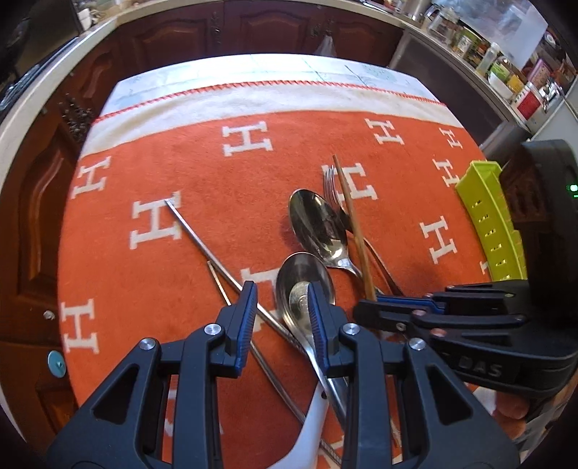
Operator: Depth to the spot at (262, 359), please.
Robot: 5.4 in
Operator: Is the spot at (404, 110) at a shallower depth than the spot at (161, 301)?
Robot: no
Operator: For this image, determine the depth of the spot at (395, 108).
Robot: 11.8 in
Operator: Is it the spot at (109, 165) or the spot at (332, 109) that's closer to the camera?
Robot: the spot at (109, 165)
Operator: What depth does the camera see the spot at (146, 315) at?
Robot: 5.4 in
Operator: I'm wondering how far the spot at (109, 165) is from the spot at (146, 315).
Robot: 6.7 in
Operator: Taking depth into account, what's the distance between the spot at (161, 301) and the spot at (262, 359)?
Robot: 3.4 in
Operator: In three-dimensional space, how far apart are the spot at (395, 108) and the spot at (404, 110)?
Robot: 0.9 in
